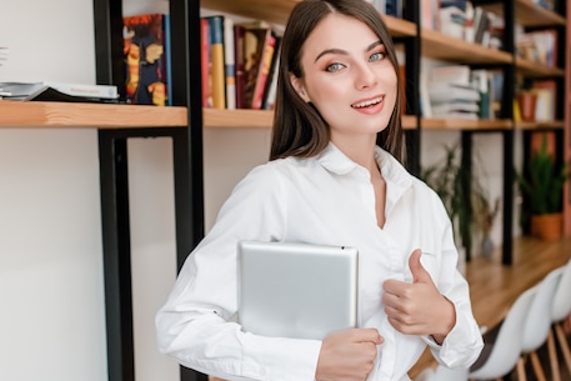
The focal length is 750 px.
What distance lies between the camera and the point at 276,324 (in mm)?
1156

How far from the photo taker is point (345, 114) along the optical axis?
4.20 ft

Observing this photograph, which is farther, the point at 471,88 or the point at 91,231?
the point at 471,88

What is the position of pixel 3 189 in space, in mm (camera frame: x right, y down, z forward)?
(-629, -2, 1704)

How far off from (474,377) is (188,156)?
1.67 m

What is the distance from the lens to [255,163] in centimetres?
262

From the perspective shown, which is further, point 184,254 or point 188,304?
point 184,254

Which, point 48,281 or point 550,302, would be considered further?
point 550,302

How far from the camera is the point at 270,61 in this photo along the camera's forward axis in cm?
217

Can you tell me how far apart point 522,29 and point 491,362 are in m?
3.26

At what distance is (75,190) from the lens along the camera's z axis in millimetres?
1893

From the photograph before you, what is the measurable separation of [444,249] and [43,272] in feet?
3.19

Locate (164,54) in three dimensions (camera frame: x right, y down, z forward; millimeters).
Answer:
(-288, -324, 1816)

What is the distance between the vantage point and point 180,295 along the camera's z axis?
3.79 ft

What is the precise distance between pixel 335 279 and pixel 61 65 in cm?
105

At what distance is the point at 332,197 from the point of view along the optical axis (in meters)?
1.28

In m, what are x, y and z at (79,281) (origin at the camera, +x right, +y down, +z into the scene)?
(-0.52, 0.23, 1.91)

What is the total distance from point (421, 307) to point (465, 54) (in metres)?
2.82

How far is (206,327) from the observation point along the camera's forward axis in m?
1.13

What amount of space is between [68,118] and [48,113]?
0.05m

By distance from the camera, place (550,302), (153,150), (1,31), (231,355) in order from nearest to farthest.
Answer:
(231,355)
(1,31)
(153,150)
(550,302)

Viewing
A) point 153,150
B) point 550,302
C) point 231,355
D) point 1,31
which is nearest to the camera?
point 231,355

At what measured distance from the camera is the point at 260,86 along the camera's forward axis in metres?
2.14
